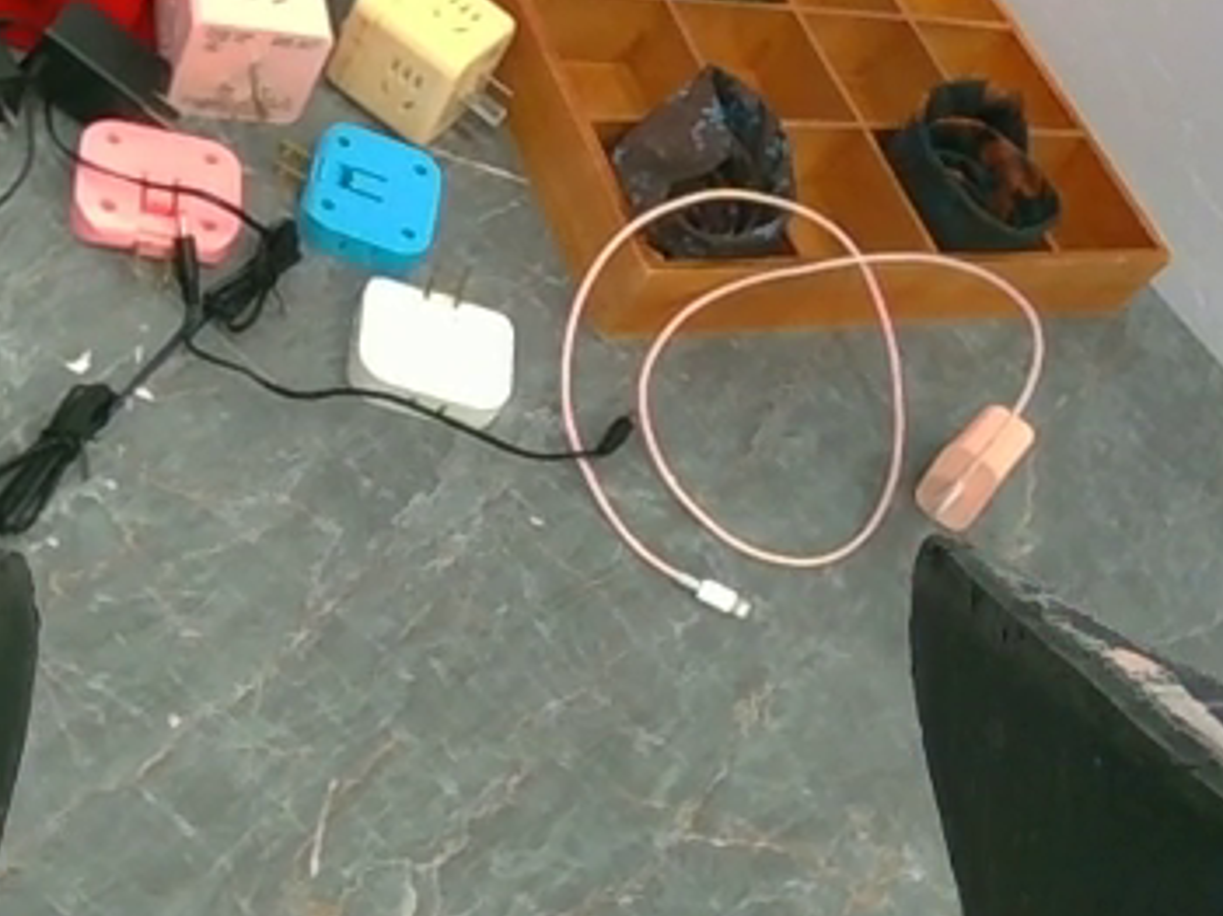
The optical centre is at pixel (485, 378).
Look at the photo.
- Give the position of the blue plug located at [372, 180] in the camera frame (x right, y down, z forward), in centimeters.
= -4.8, -8.5, 64.5
